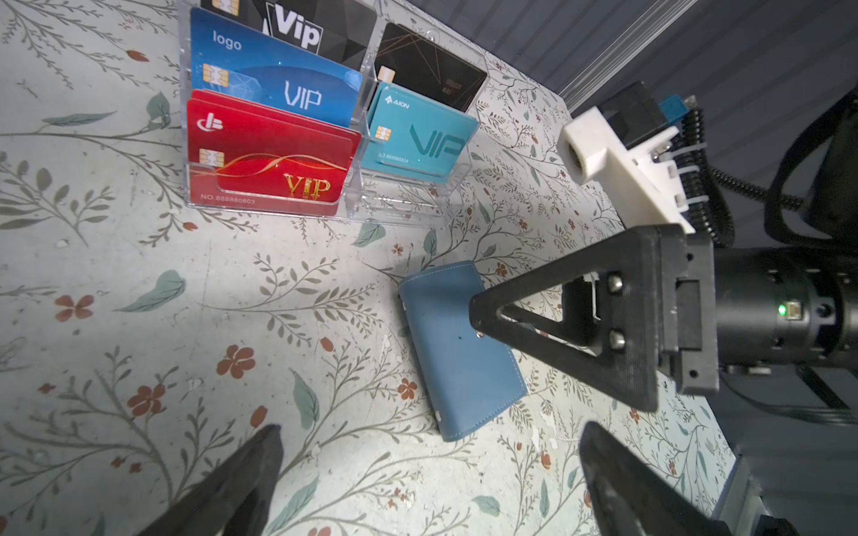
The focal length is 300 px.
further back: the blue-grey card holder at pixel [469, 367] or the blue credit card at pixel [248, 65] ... blue-grey card holder
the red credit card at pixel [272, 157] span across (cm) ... 4
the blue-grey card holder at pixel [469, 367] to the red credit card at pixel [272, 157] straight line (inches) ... 7
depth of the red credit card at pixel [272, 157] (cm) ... 18
